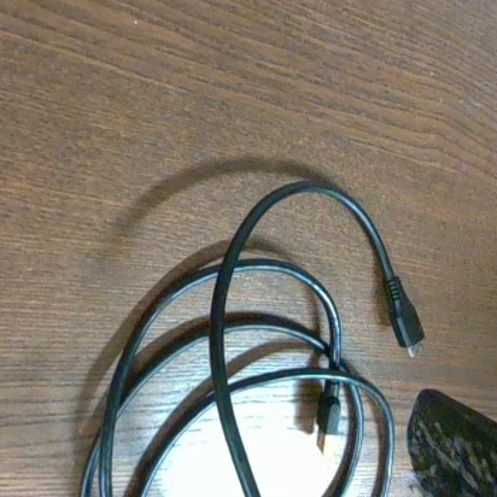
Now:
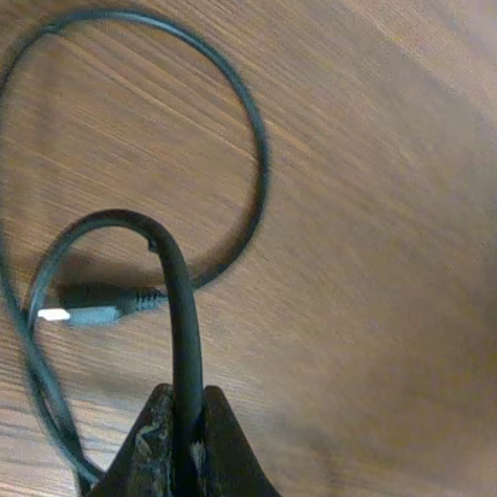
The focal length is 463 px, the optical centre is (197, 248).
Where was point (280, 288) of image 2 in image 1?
[180, 215]
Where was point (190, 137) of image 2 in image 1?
[23, 57]
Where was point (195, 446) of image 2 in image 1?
on the gripper
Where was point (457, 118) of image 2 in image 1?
out of view
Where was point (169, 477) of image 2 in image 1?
on the gripper
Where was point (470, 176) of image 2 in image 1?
[409, 29]
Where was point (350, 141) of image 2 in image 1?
[240, 17]
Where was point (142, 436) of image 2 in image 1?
on the gripper
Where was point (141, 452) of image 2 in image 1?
on the gripper
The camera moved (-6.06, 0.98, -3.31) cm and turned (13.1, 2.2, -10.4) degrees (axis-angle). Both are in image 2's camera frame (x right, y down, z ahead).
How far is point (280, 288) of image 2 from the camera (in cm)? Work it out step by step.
In image 1: (180, 215)
Lens distortion: small
Without the rotation = (180, 215) rotated by (-13.1, -2.2, 10.4) degrees = (159, 317)
Parallax in x = 159 − 280 = -121 px
Pixels from centre = 159 − 197 = -38 px
Depth = (focal length × move right − pixels from centre × move ahead) ÷ parallax = (463 × (-6.06) − (-38) × (-3.31)) ÷ (-121) = (-2805.78 − 125.78) ÷ (-121) = -2931.56 ÷ (-121) = 24.2 cm
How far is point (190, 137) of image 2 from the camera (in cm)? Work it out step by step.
In image 1: (23, 57)
Lens distortion: small
Without the rotation = (23, 57) rotated by (-13.1, -2.2, 10.4) degrees = (42, 142)
Parallax in x = 42 − 190 = -148 px
Pixels from centre = 42 − 197 = -155 px
Depth = (focal length × move right − pixels from centre × move ahead) ÷ parallax = (463 × (-6.06) − (-155) × (-3.31)) ÷ (-148) = (-2805.78 − 513.05) ÷ (-148) = -3318.83 ÷ (-148) = 22.4 cm
